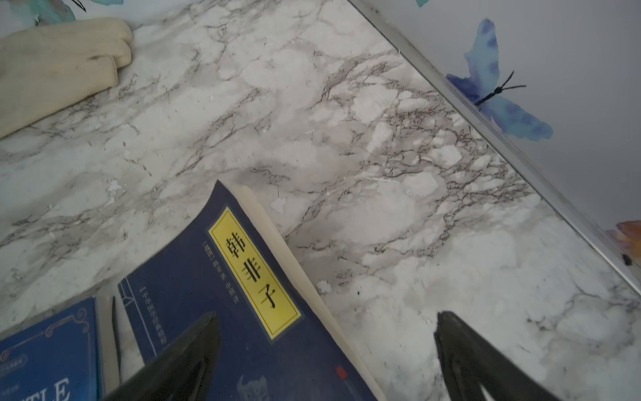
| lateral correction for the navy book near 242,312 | left |
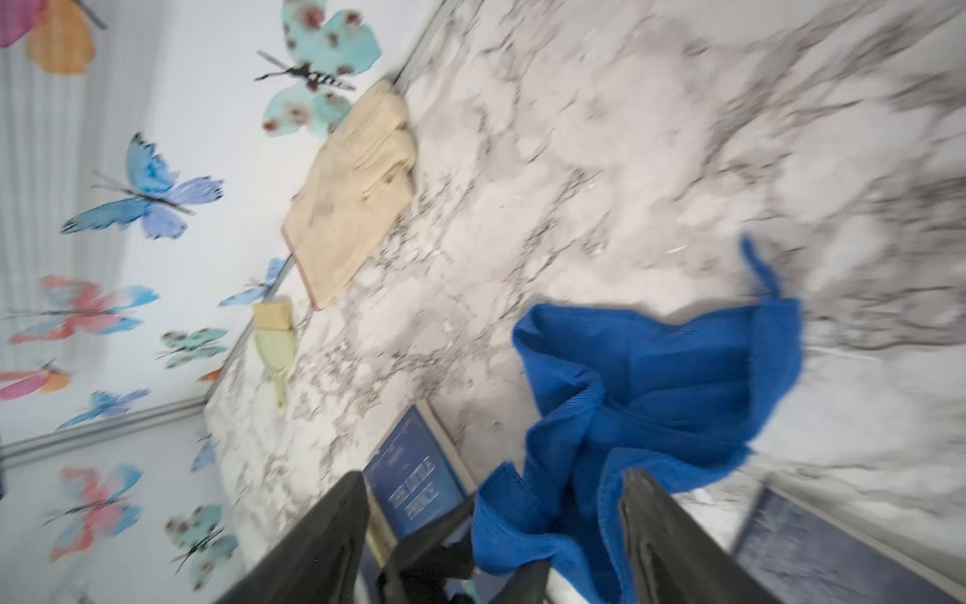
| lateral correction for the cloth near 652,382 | right |
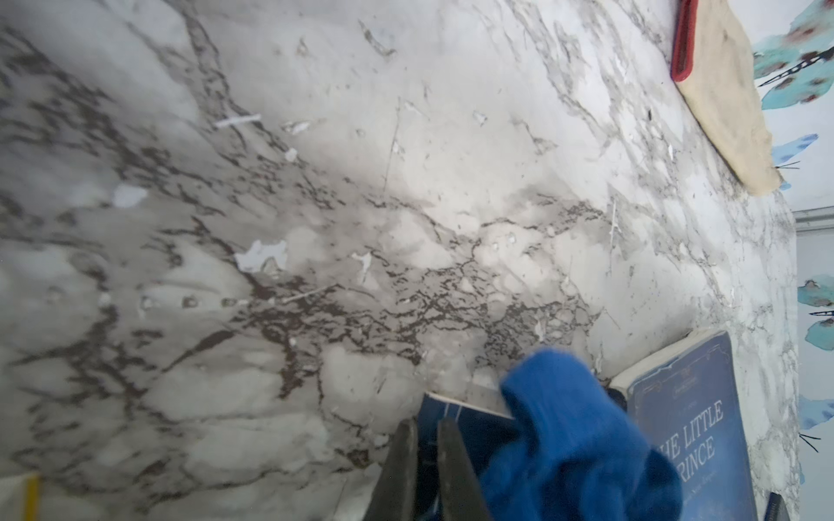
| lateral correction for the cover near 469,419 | right |
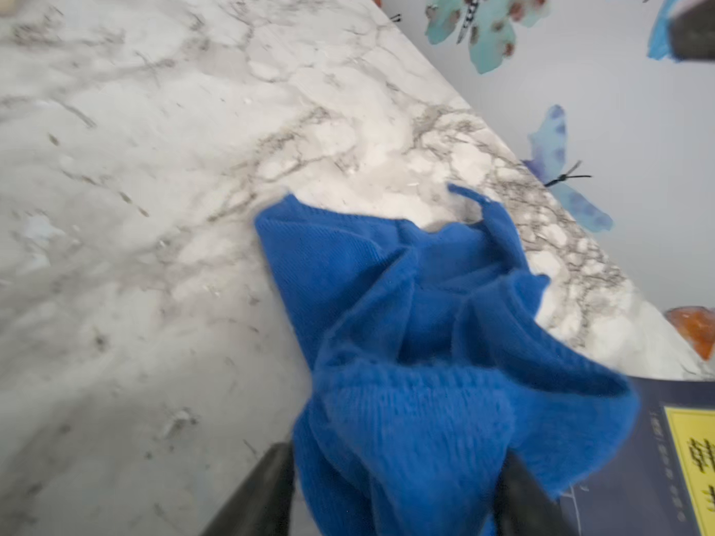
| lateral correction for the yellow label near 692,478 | right |
